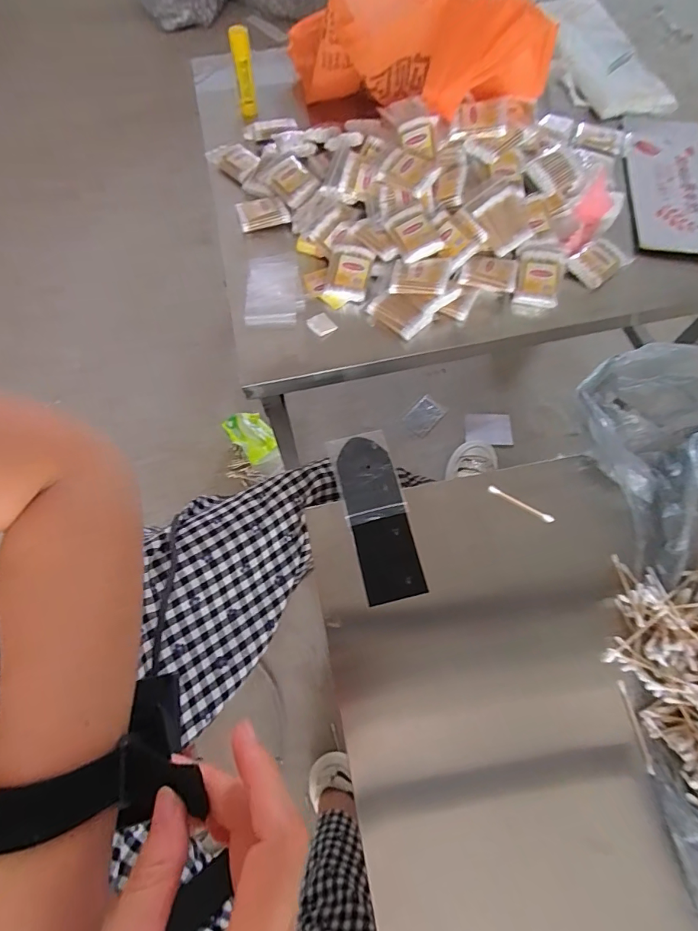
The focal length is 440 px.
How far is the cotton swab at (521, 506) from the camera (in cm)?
46.8
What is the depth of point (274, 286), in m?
0.599
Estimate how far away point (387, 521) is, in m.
0.456
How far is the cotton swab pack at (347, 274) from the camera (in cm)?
59.6
